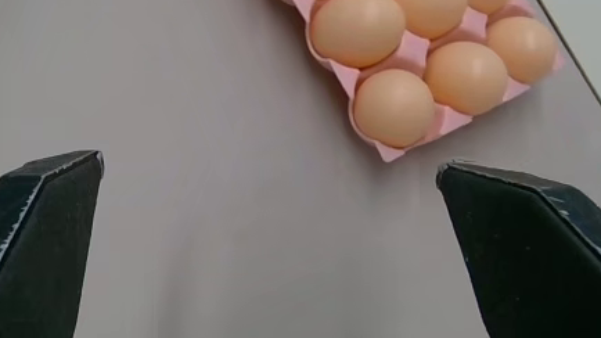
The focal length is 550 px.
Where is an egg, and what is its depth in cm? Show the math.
Location: (465, 76)
Endpoints: (427, 64), (505, 90)
Size in pixels = sqrt((505 - 427)**2 + (90 - 64)**2) = 82 px
True size ~ 4.0 cm
Distance = focal length * true size / size in pixels = 550 * 4.0 / 82 = 26.8 cm
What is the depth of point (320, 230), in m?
0.266
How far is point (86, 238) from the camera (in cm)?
9.4
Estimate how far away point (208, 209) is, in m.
0.258
